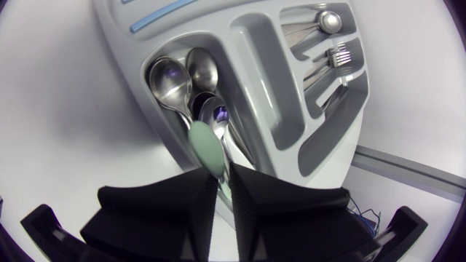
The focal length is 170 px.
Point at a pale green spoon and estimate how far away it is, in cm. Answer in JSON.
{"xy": [206, 148], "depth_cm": 8.3}
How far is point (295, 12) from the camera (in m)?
0.17
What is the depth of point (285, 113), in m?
0.17
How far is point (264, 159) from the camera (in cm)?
15.0
